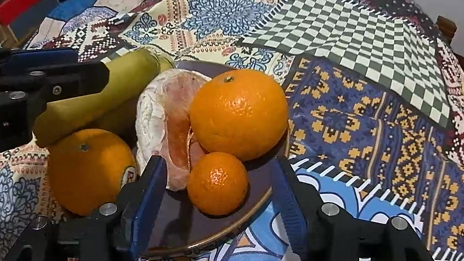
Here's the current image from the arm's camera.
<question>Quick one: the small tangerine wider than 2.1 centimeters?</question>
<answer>yep</answer>
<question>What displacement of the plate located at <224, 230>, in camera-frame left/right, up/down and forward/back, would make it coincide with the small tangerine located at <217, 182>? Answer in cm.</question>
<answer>0.3 to the left, 2.7 up, 0.6 forward</answer>
